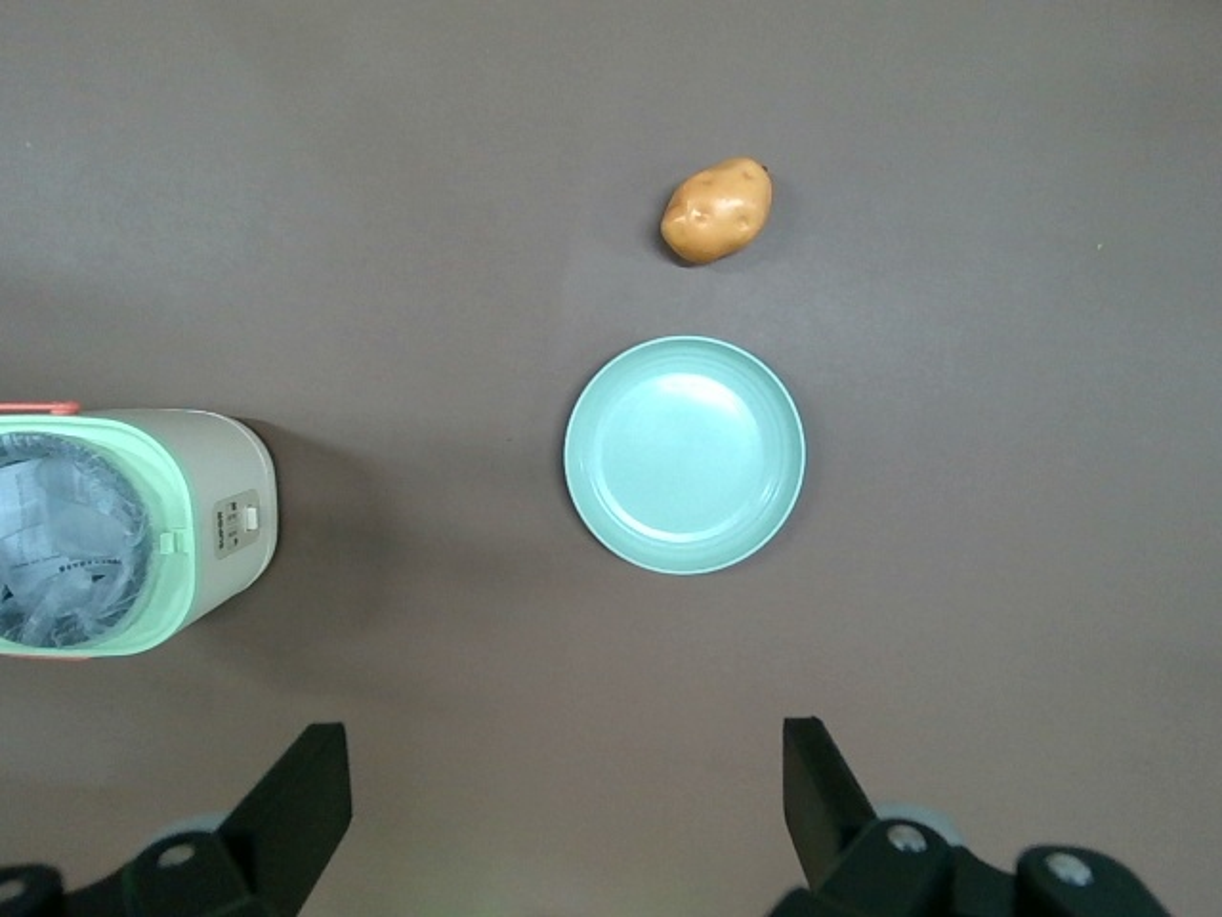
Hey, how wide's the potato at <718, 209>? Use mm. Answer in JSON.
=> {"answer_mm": 92}
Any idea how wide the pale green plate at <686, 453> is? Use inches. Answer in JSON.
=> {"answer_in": 7.9}
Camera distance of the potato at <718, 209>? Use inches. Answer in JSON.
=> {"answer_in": 21.9}
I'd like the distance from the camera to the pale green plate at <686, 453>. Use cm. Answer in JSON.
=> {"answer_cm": 62.5}
